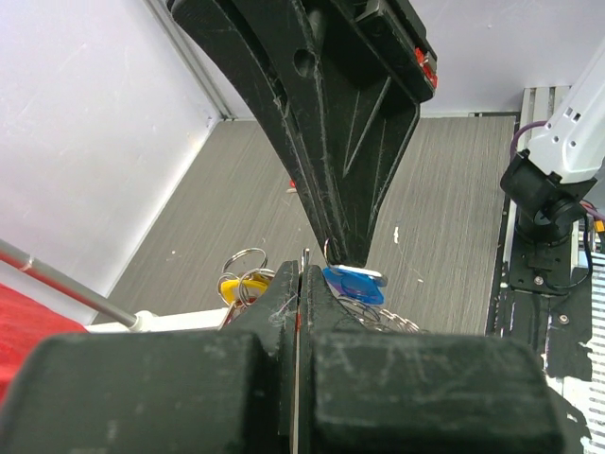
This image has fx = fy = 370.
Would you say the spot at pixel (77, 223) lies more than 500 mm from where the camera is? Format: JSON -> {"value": true}
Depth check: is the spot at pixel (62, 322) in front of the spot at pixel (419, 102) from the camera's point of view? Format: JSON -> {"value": false}
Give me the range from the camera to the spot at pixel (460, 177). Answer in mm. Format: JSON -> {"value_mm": 629}
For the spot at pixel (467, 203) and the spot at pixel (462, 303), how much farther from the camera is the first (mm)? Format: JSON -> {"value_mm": 83}
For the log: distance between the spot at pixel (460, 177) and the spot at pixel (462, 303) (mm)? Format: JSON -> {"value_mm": 229}
